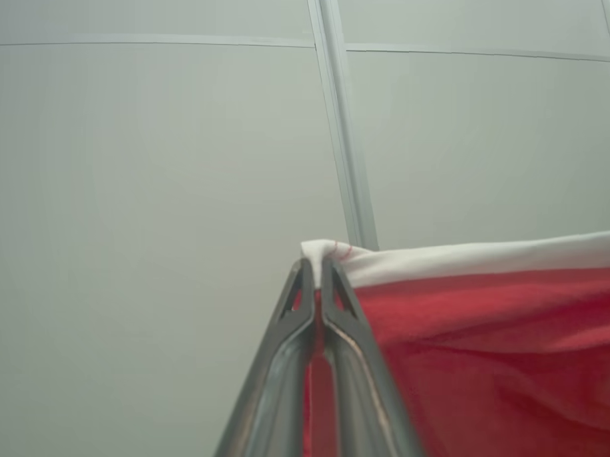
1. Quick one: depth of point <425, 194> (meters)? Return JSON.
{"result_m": 0.719}
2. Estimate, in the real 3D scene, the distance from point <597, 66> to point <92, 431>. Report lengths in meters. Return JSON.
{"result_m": 1.491}
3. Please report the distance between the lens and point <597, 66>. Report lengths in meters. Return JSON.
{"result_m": 0.869}
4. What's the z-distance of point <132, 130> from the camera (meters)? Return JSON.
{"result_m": 0.607}
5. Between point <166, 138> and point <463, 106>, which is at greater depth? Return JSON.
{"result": "point <463, 106>"}
